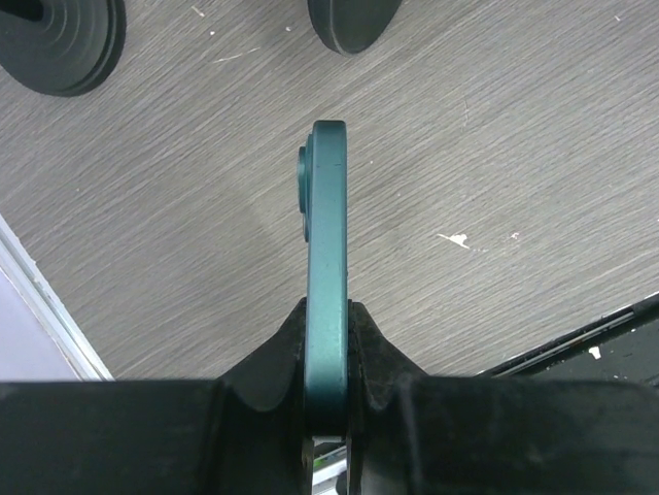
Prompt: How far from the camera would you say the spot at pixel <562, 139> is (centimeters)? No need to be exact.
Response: 29

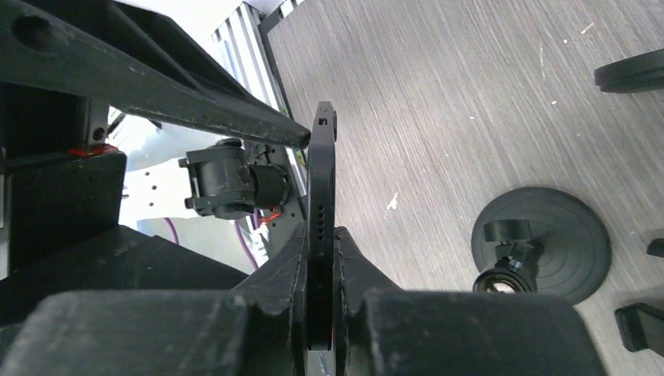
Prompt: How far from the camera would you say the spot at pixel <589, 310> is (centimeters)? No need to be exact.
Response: 31

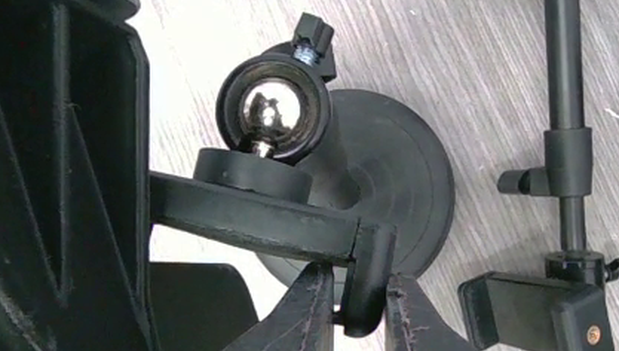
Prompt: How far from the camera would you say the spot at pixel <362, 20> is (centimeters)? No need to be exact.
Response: 36

